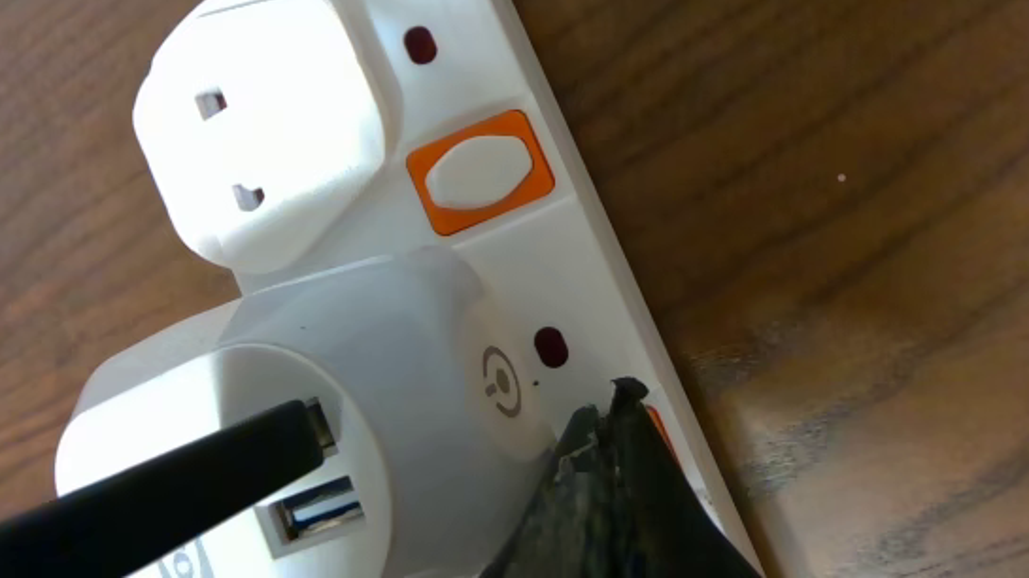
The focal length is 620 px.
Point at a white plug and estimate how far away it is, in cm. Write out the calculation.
Position in the image: (259, 112)
Endpoints: (215, 12), (311, 244)
Apparent size = √((311 - 215)² + (244 - 12)²) = 251 px
True size ≈ 4.4 cm
Depth = focal length × true size / apparent size = 620 × 4.4 / 251 = 10.9 cm
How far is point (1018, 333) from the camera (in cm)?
10.5
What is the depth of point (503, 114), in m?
0.103
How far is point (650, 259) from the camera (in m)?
0.119
